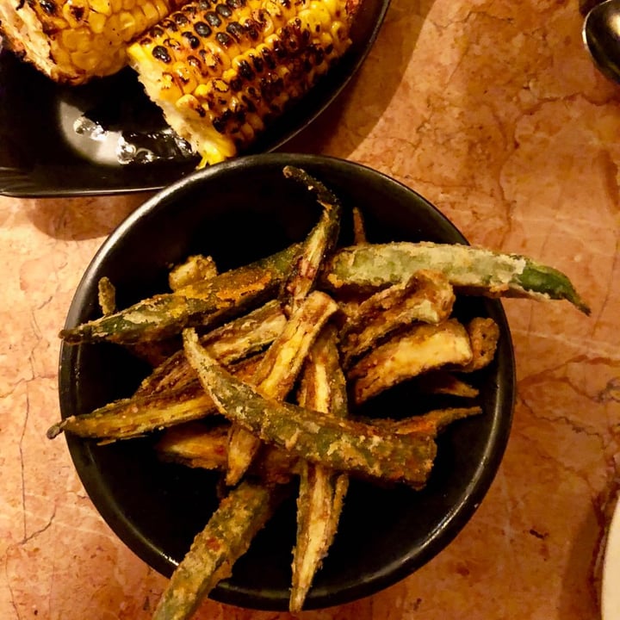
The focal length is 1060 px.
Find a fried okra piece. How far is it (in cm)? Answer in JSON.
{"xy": [315, 474], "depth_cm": 29.2}
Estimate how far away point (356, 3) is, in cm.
36.2
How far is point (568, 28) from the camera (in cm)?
38.5
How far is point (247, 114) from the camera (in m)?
0.361
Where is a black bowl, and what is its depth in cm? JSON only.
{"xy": [187, 495], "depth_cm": 31.8}
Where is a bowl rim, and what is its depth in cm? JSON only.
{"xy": [389, 569], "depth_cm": 29.7}
